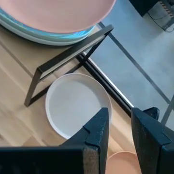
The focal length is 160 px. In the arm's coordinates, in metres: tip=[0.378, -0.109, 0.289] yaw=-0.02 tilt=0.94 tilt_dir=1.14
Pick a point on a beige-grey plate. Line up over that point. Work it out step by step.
Beige-grey plate: pixel (76, 109)
Going straight down, the gripper lands at: (46, 149)
Gap right in the picture ~ 0.060 m
Gap up in the picture ~ 0.106 m
Picture right, in the arm's axes = (cos(yaw), sin(yaw)) = (cos(-0.02), sin(-0.02)) = (1.000, -0.020)
Picture up, in the arm's axes = (-sin(yaw), cos(yaw)) = (0.020, 1.000)
Move = gap right * picture right + gap up * picture up = 0.060 * (1.000, -0.020) + 0.106 * (0.020, 1.000) = (0.062, 0.105) m
Goal = tip + move = (0.378, -0.109) + (0.062, 0.105) = (0.440, -0.004) m
Length of the move = sqrt(0.062**2 + 0.105**2) = 0.122 m
Lined up already (within 0.02 m)? 0.122 >= 0.02, so no
